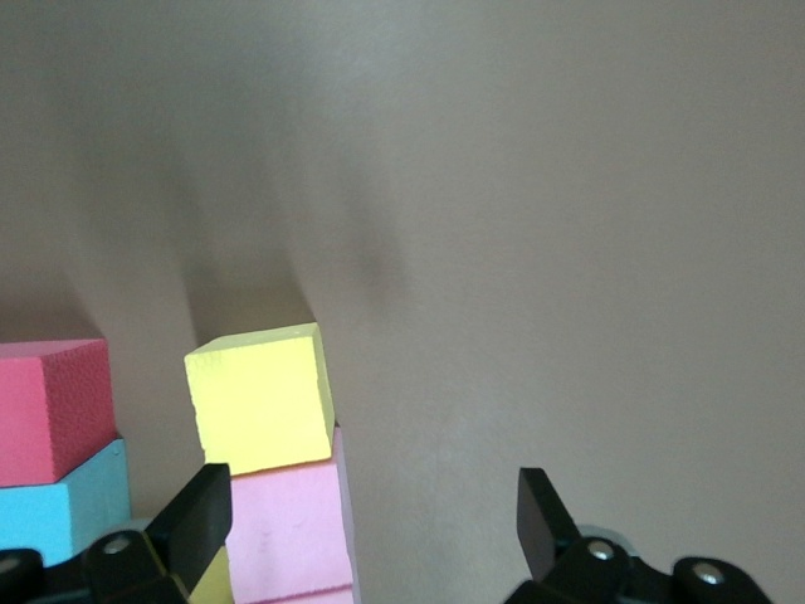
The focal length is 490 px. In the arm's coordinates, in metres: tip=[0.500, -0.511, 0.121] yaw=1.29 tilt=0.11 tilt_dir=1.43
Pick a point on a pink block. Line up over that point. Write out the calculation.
Pink block: at (57, 412)
Spot straight below the gripper: (365, 395)
Offset right in the picture: about -0.147 m
Offset up in the picture: about 0.011 m (as if seen from straight overhead; perspective puts the point's pixel below the landing spot)
Picture right, in the arm's axes = (cos(yaw), sin(yaw)) = (cos(1.29), sin(1.29)) = (0.277, 0.961)
Picture up, in the arm's axes = (-sin(yaw), cos(yaw)) = (-0.961, 0.277)
Move = offset right * picture right + offset up * picture up = -0.147 * (0.277, 0.961) + 0.011 * (-0.961, 0.277) = (-0.051, -0.138) m
Goal = tip + move = (0.500, -0.511) + (-0.051, -0.138) = (0.449, -0.649) m
Distance to move = sqrt((-0.051)^2 + (-0.138)^2) = 0.147 m
Lined up before the move (within 0.02 m)? 0.147 >= 0.02, so no
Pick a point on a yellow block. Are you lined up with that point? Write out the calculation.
Yellow block: at (258, 384)
Spot straight below the gripper: (365, 395)
Offset right in the picture: about -0.051 m
Offset up in the picture: about 0.024 m
Picture right, in the arm's axes = (cos(yaw), sin(yaw)) = (cos(1.29), sin(1.29)) = (0.277, 0.961)
Picture up, in the arm's axes = (-sin(yaw), cos(yaw)) = (-0.961, 0.277)
Move = offset right * picture right + offset up * picture up = -0.051 * (0.277, 0.961) + 0.024 * (-0.961, 0.277) = (-0.037, -0.042) m
Goal = tip + move = (0.500, -0.511) + (-0.037, -0.042) = (0.463, -0.553) m
Distance to move = sqrt((-0.037)^2 + (-0.042)^2) = 0.056 m
Lined up (within 0.02 m)? 0.056 >= 0.02, so no
